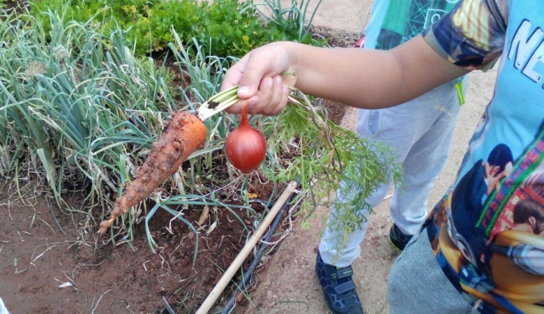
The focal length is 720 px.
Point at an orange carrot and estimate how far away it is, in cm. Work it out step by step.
Pixel: (160, 162)
Edge pixels: (100, 233), (198, 118)
Span in pixels = √((198 − 100)² + (233 − 118)²) = 151 px
Actual span ≈ 15.1 cm
Depth = focal length × actual span ÷ span in pixels = 720 × 15.1 ÷ 151 = 72.0 cm
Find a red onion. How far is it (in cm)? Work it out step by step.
Pixel: (245, 145)
Edge pixels: (243, 101), (247, 173)
Span in pixels = √((247 − 243)² + (173 − 101)²) = 72 px
Actual span ≈ 6.7 cm
Depth = focal length × actual span ÷ span in pixels = 720 × 6.7 ÷ 72 = 67.0 cm
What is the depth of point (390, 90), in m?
0.686
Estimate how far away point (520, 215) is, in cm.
56.3
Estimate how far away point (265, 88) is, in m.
0.626
